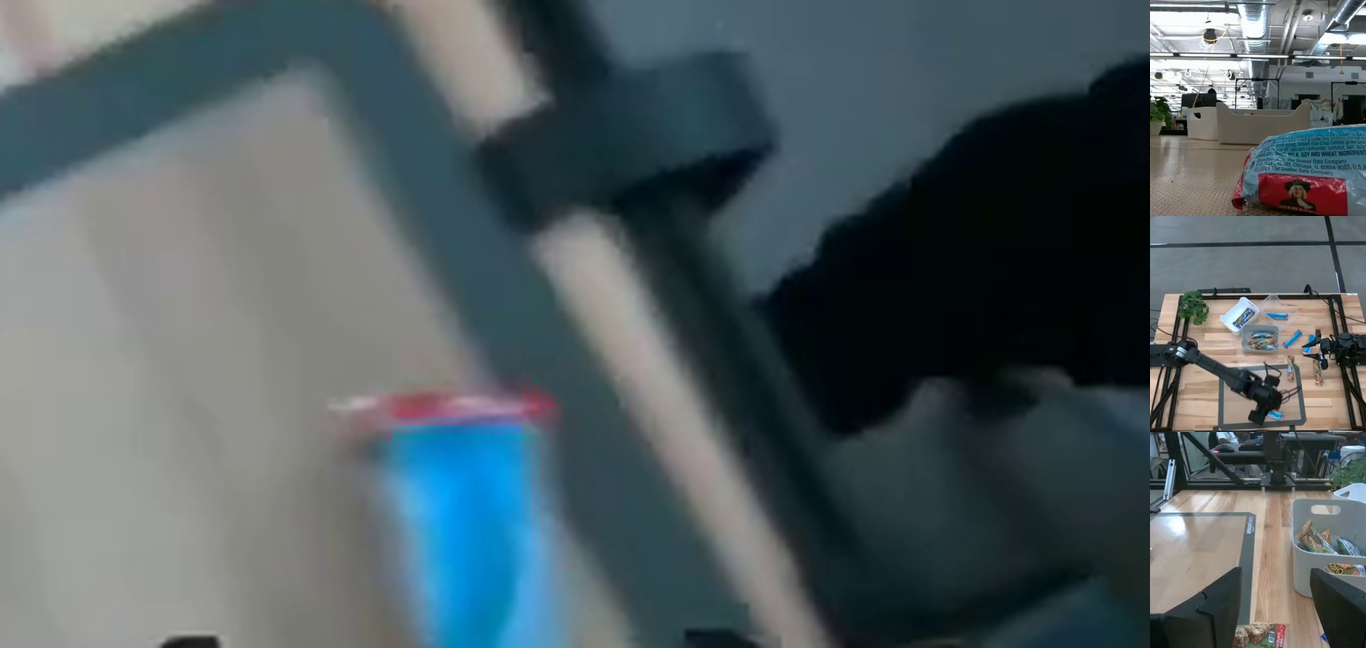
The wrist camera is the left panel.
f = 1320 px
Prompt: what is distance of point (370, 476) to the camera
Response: about 10.5 in

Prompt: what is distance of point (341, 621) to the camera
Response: about 10.1 in

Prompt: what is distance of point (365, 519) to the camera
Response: about 10.4 in

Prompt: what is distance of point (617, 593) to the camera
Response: about 10.6 in

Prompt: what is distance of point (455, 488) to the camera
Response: about 9.8 in

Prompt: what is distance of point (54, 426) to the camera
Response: about 10.1 in

